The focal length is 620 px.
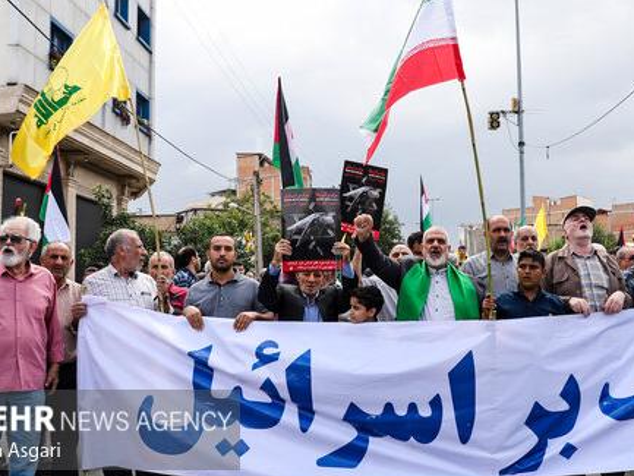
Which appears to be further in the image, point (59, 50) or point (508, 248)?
point (59, 50)

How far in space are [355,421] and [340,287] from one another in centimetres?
101

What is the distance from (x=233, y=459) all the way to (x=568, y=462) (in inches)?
82.4

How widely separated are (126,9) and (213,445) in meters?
18.0

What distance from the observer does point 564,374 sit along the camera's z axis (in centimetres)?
384

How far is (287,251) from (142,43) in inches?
717

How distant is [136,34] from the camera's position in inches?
786

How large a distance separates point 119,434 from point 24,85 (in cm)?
1107

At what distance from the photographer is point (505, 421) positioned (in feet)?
12.4

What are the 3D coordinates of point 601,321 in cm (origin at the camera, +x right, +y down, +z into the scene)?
(187, 55, 393)

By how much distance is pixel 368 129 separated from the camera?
4544 millimetres

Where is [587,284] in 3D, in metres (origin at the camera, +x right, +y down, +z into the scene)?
(1.89, 0.33, 4.18)

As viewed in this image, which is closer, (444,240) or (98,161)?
(444,240)

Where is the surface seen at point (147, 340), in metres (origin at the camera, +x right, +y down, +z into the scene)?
(-1.13, 0.69, 4.25)

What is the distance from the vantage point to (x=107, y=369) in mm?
4225

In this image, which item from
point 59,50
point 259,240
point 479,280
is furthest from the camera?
point 259,240

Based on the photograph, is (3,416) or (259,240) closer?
(3,416)

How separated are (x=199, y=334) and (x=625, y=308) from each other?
297 centimetres

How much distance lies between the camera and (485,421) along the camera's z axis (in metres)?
3.80

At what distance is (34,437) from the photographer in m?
4.00

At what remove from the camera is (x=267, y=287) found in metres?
4.34

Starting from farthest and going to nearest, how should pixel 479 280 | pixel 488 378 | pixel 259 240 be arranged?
pixel 259 240, pixel 479 280, pixel 488 378

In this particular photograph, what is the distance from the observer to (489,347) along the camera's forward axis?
3.88m
